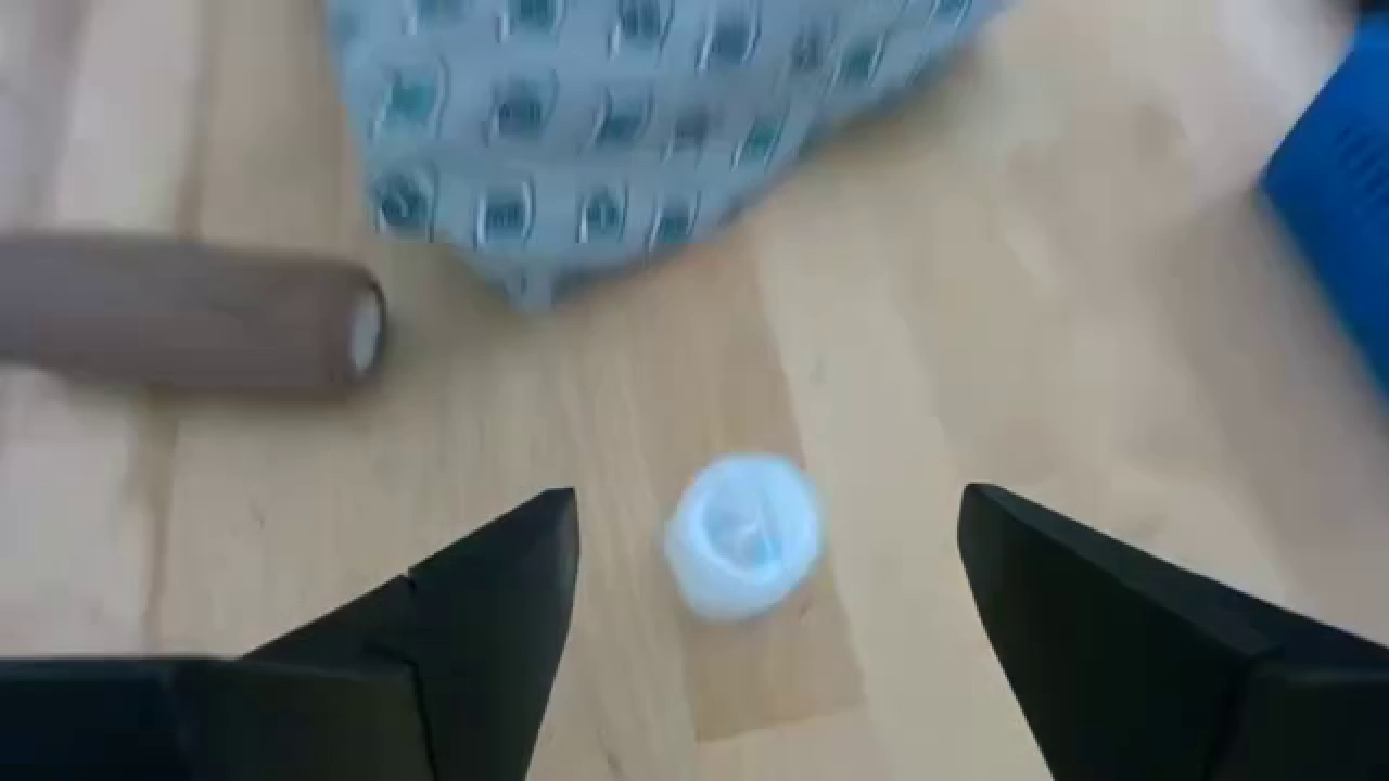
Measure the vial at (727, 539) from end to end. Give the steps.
Actual size ≈ 4.9 cm
Edges: (664, 555), (820, 516)
Apparent size = √((820 - 664)² + (555 - 516)²) = 161 px
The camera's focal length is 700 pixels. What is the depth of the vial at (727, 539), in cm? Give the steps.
Distance from the camera = focal length · actual size / apparent size = 700 · 4.9 / 161 = 21.3 cm
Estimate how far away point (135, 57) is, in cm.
27.1
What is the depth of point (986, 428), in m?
0.232
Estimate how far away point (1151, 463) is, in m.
0.232
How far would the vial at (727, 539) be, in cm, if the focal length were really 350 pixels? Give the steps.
Distance from the camera = focal length · actual size / apparent size = 350 · 4.9 / 161 = 10.7 cm
